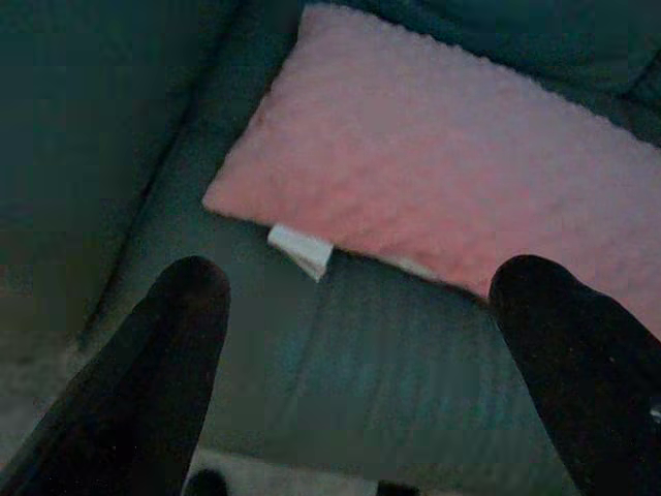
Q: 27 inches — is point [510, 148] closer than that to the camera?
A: yes
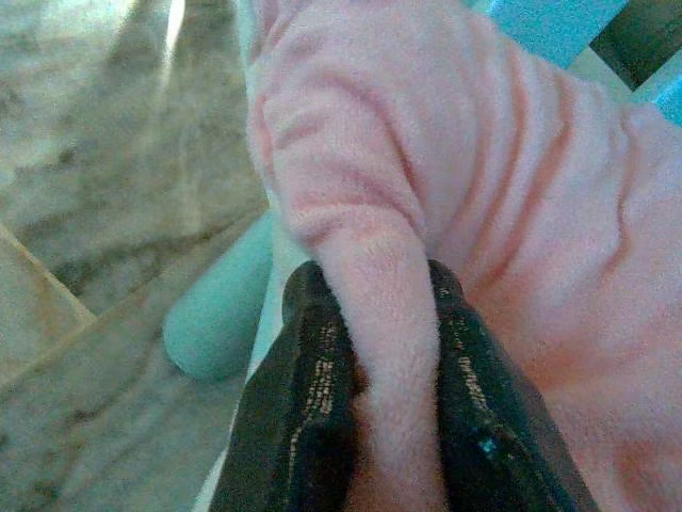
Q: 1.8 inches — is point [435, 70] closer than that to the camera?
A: no
